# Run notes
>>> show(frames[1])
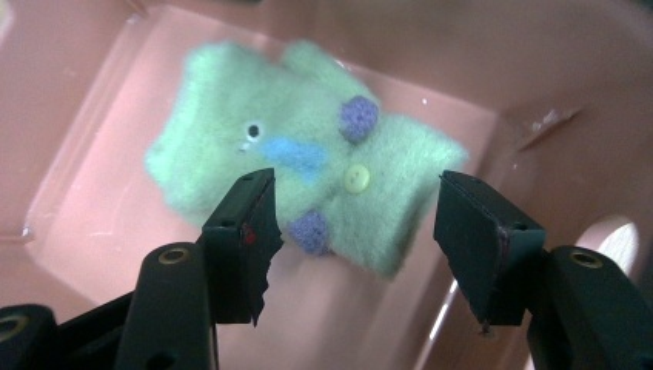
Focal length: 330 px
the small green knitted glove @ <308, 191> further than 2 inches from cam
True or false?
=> True
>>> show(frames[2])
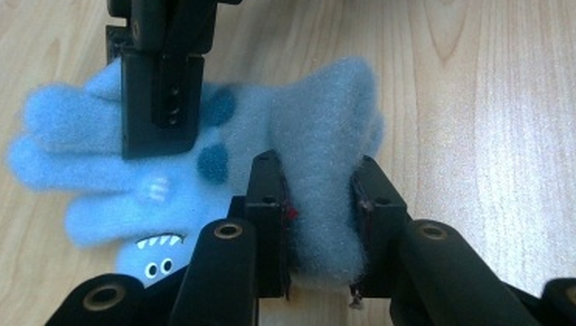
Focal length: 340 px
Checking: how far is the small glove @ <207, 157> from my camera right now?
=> 4.0 inches
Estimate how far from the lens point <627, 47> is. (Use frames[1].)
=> 3.3 inches
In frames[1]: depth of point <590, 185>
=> 4.0 inches
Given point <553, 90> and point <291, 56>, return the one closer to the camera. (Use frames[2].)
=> Point <553, 90>
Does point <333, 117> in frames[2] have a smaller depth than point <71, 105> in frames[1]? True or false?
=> True
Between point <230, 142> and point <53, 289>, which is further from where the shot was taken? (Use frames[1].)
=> Point <53, 289>
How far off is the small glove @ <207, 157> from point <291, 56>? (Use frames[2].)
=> 3.1 inches
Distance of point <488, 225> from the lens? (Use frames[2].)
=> 4.5 inches
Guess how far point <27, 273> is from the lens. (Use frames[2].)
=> 5.8 inches
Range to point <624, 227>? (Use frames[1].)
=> 3.2 inches
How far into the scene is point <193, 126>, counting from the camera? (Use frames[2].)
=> 3.9 inches
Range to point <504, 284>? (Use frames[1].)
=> 2.8 inches
